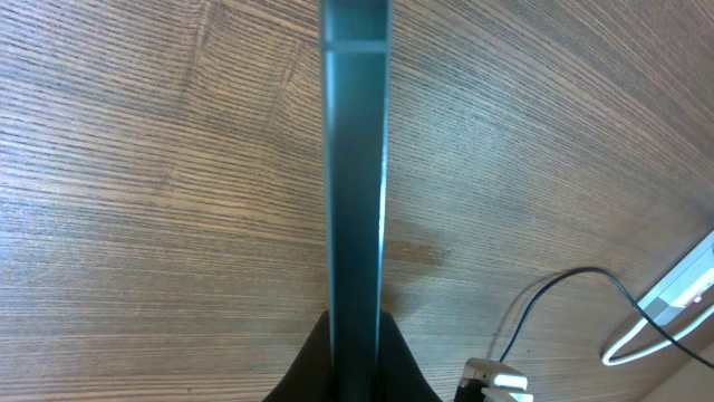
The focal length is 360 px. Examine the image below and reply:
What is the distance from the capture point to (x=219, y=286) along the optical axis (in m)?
0.210

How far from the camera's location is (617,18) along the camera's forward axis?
0.202 meters

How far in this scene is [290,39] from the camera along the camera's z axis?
5.97 inches

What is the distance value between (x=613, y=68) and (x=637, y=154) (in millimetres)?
94

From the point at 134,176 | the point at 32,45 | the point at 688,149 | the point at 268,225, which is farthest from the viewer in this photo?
the point at 688,149

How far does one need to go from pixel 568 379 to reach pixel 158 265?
0.562m

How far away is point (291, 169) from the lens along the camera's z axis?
18.5 cm

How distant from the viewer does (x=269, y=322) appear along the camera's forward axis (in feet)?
0.788

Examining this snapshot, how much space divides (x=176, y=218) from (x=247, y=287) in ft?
0.205

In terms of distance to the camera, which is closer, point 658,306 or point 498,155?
point 498,155

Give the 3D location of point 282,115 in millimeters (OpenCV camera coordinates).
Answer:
(-35, -40, 168)

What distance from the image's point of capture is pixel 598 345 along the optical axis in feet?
1.571

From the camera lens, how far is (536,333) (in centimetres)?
39.1

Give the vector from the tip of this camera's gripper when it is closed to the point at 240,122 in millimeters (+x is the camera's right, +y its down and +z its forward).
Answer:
(-52, -70, 68)

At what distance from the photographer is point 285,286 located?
22.7cm

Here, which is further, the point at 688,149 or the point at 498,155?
the point at 688,149

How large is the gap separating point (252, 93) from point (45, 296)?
14.4 centimetres

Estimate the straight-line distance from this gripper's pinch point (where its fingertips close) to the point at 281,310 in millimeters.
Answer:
156

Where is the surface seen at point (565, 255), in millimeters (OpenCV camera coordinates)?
(185, 47, 321)

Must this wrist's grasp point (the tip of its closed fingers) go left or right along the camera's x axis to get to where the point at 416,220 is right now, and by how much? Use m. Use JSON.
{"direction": "right", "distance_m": 0.039}

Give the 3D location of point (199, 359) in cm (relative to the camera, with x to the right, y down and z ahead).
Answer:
(-10.5, 10.3, 23.7)

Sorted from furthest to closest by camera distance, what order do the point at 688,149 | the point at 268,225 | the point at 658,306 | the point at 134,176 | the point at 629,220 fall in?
the point at 658,306
the point at 629,220
the point at 688,149
the point at 268,225
the point at 134,176

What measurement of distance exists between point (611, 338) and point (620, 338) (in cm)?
1.1

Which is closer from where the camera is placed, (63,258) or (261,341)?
(63,258)

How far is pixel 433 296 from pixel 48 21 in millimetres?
270

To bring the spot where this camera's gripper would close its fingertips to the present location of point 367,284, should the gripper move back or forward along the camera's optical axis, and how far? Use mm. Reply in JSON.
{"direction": "back", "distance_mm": 35}

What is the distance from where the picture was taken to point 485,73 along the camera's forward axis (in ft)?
0.631
